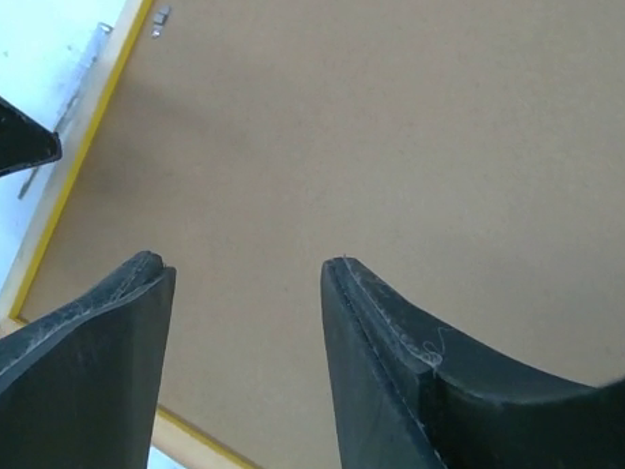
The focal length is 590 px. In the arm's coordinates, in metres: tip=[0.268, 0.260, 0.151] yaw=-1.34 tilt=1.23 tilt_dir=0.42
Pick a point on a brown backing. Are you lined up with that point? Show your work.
Brown backing: pixel (494, 94)
Spot straight below the gripper: (395, 318)
Error right in the picture ~ 0.056 m
Error up in the picture ~ 0.101 m
Picture right, in the arm's axes = (cos(yaw), sin(yaw)) = (cos(-1.34), sin(-1.34)) = (0.229, -0.973)
Picture up, in the arm's axes = (-sin(yaw), cos(yaw)) = (0.973, 0.229)
Move = error right * picture right + error up * picture up = 0.056 * (0.229, -0.973) + 0.101 * (0.973, 0.229) = (0.111, -0.031) m
Goal = tip + move = (0.268, 0.260) + (0.111, -0.031) = (0.379, 0.229) m
Length of the move = sqrt(0.111**2 + (-0.031)**2) = 0.115 m
Lined up (within 0.02 m)? 0.115 >= 0.02, so no
